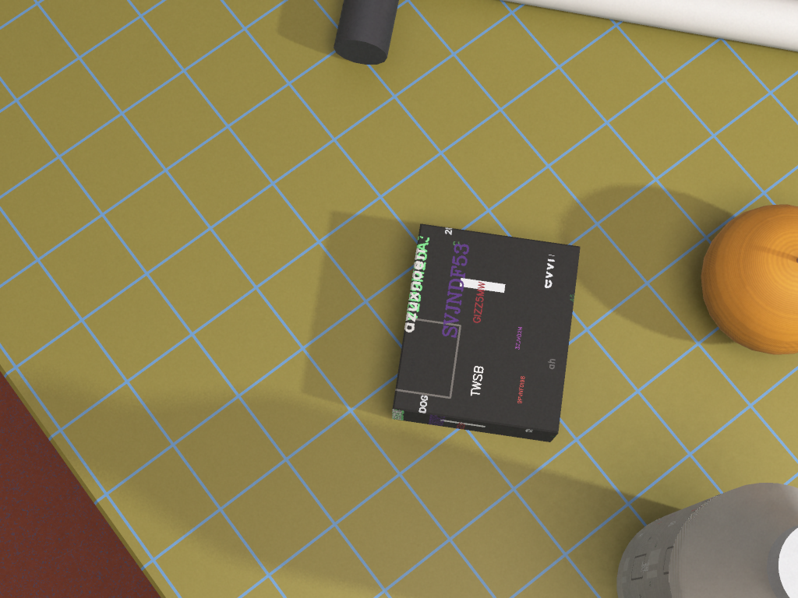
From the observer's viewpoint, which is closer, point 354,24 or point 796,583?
point 796,583

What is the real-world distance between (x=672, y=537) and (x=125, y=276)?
0.289 meters

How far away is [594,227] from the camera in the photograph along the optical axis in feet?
2.083

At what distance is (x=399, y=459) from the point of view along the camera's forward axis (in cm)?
60.7

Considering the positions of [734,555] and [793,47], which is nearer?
[734,555]

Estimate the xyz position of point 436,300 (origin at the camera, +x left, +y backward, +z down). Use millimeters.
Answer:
(-17, -594, 1)

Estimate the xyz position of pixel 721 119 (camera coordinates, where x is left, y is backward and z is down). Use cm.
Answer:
(-16.1, -64.9, -9.0)

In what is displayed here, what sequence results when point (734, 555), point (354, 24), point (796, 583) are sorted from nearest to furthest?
1. point (796, 583)
2. point (734, 555)
3. point (354, 24)

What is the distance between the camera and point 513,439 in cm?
60.9

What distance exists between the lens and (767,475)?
0.606 m

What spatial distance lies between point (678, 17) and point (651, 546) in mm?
267

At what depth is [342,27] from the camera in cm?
63.6

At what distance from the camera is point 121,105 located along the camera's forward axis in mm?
649

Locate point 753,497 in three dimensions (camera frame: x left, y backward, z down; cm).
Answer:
(-12.5, -46.1, 7.0)

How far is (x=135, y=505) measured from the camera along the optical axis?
23.65 inches

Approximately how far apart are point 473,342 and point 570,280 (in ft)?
0.175

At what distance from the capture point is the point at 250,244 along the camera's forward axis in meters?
0.632

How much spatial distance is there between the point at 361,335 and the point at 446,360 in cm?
5.3

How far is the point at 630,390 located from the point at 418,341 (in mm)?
107

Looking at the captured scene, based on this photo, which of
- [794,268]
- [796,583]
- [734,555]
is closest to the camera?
[796,583]

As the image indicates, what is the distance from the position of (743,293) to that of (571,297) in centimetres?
7.6

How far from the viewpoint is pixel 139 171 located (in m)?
0.640
